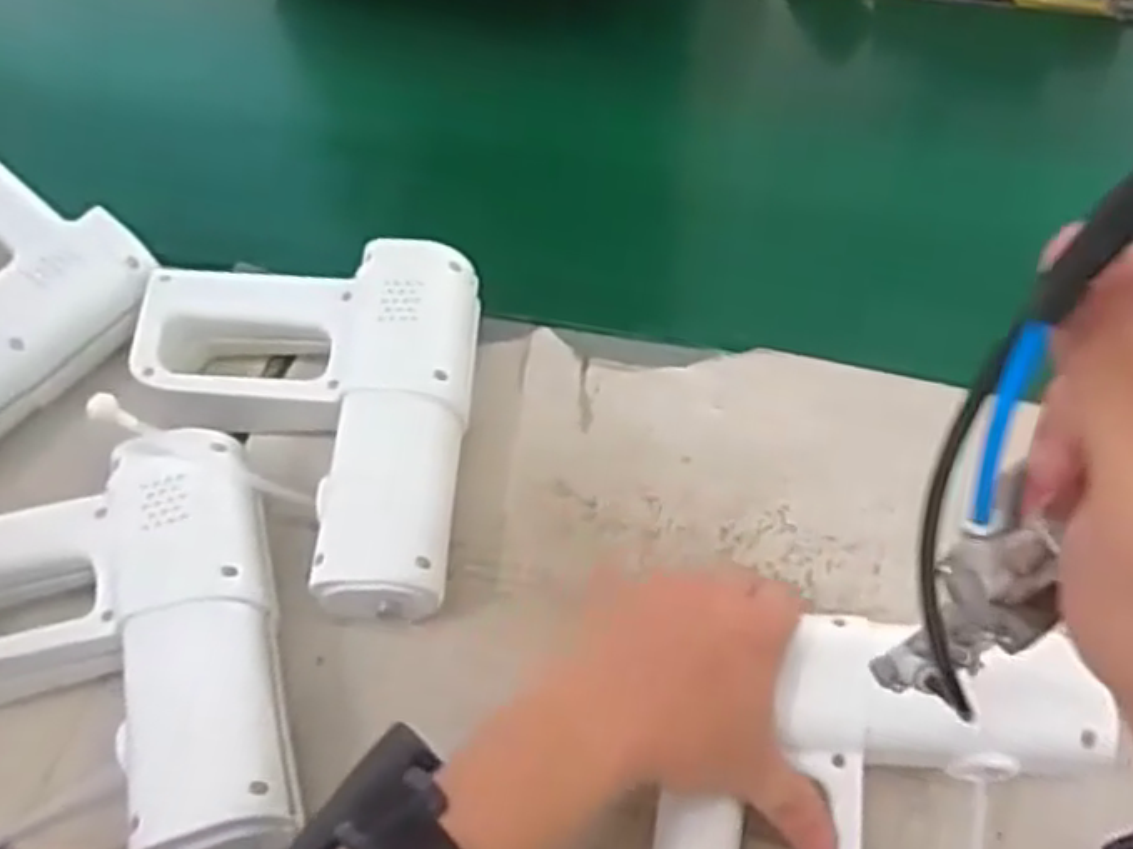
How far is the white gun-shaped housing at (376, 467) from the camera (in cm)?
57.1
